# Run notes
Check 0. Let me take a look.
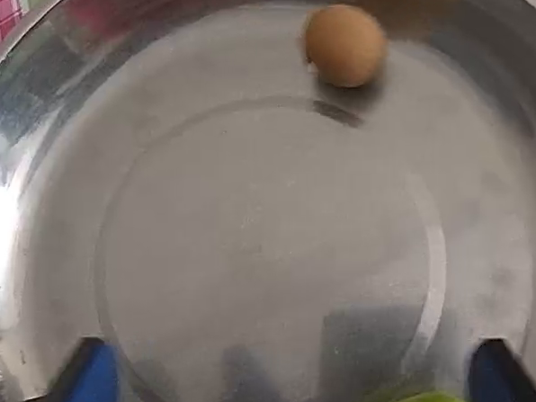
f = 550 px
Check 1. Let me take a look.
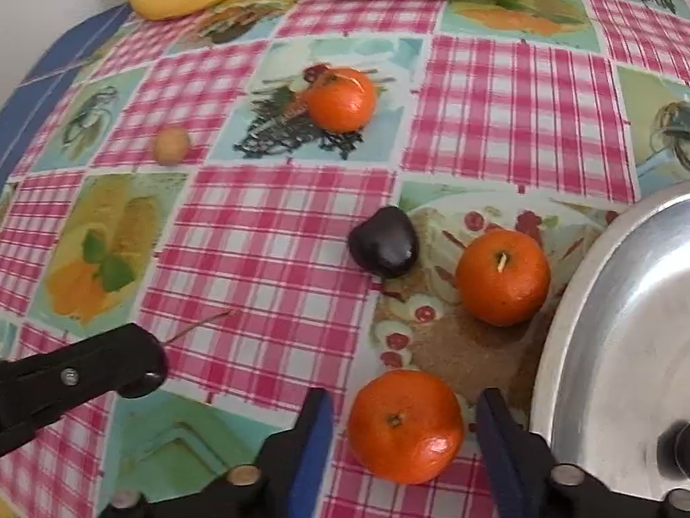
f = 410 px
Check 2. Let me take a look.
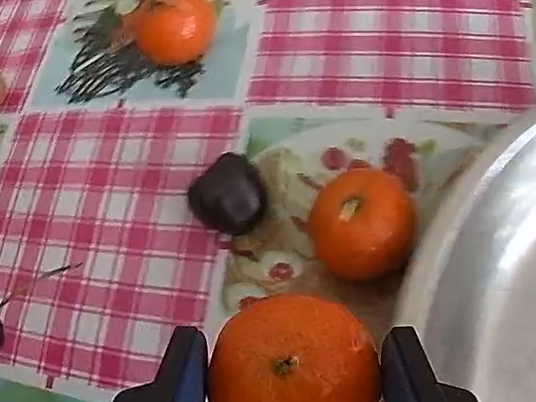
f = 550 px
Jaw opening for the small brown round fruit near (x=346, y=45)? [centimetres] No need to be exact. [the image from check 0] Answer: 3 centimetres
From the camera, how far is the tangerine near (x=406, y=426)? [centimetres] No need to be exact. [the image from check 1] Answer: 12 centimetres
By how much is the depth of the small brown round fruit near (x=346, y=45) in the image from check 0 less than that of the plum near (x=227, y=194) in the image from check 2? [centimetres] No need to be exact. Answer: 3 centimetres
